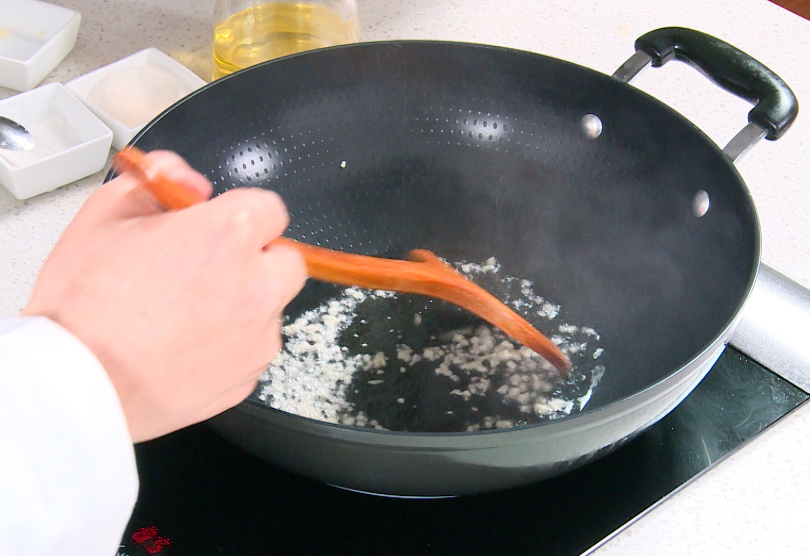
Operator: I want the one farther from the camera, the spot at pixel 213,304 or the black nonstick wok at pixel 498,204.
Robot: Seen from the camera, of the spot at pixel 213,304 and the black nonstick wok at pixel 498,204 the further one is the black nonstick wok at pixel 498,204.
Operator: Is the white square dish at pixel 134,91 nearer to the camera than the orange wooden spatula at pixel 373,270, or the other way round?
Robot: Measured from the camera, the closer of the orange wooden spatula at pixel 373,270 and the white square dish at pixel 134,91 is the orange wooden spatula.
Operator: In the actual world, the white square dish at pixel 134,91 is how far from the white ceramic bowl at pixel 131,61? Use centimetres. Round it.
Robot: Between the white square dish at pixel 134,91 and the white ceramic bowl at pixel 131,61, the distance is 3 cm.
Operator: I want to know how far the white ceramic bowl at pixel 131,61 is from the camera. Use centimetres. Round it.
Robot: In camera coordinates, the white ceramic bowl at pixel 131,61 has a depth of 74 cm.
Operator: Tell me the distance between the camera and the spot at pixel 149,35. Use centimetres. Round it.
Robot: The camera is separated from the spot at pixel 149,35 by 79 cm.
